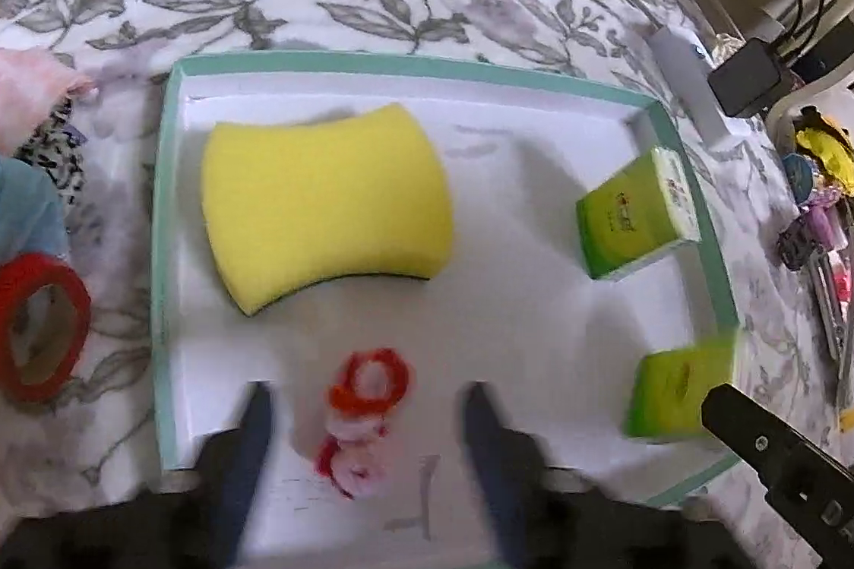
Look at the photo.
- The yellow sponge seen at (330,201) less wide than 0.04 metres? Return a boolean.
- false
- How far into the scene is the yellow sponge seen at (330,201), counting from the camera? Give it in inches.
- 6.9 inches
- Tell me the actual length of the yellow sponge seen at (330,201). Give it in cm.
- 9.8 centimetres
